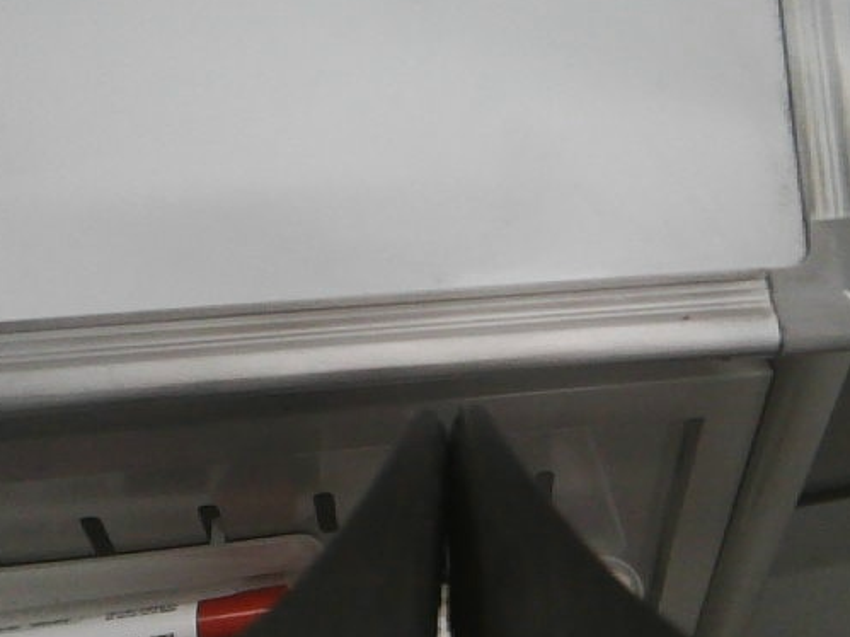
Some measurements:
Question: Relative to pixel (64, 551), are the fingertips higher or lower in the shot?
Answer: higher

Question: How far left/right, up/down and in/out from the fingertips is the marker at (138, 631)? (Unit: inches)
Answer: left by 4.3 / down by 6.2 / forward by 5.1

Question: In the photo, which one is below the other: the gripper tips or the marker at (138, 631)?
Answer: the marker at (138, 631)

